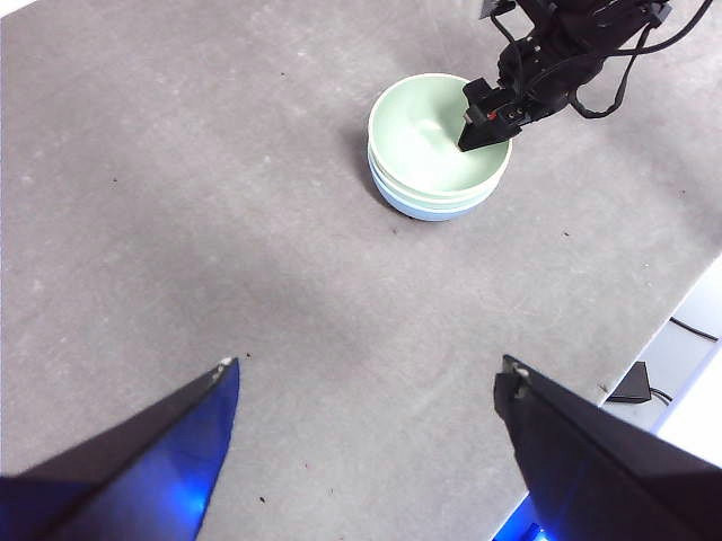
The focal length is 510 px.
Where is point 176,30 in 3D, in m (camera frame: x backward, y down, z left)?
(-0.635, -0.297, 0.237)

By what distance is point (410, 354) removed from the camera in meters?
0.481

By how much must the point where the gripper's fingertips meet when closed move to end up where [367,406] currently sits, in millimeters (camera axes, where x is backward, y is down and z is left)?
(-326, 94, 2)

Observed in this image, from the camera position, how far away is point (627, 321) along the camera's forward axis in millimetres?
511

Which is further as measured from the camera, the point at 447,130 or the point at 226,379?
the point at 447,130

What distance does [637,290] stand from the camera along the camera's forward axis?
0.527 m

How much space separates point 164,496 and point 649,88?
73.0 centimetres

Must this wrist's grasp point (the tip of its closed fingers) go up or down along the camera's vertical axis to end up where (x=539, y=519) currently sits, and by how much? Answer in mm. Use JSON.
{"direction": "down", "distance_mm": 25}

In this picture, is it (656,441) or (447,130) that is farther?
(447,130)

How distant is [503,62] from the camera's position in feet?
1.469

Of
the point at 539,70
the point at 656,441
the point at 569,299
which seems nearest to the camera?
the point at 656,441

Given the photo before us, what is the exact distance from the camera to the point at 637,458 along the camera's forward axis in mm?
82

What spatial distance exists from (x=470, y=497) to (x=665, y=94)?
0.545 metres

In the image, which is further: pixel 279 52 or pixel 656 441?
pixel 279 52

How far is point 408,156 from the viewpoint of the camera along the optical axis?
52.9cm

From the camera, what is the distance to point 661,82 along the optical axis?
653 millimetres

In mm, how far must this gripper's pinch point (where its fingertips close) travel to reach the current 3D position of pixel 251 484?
345

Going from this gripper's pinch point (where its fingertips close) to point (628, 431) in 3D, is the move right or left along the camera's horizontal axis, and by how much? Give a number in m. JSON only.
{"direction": "right", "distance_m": 0.046}

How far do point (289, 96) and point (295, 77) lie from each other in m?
0.031

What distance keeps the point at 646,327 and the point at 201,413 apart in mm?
510

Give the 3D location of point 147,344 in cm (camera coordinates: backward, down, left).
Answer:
(-47.0, 6.7, 20.3)

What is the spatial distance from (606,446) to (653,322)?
0.491 metres

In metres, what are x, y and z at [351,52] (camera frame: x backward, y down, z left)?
(-0.641, -0.274, 0.022)

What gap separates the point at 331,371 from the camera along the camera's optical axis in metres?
0.470

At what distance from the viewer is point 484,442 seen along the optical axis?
0.453 m

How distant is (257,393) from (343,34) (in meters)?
0.461

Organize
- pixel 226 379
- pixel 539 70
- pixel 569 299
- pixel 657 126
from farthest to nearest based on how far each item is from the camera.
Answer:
pixel 657 126 > pixel 569 299 > pixel 539 70 > pixel 226 379
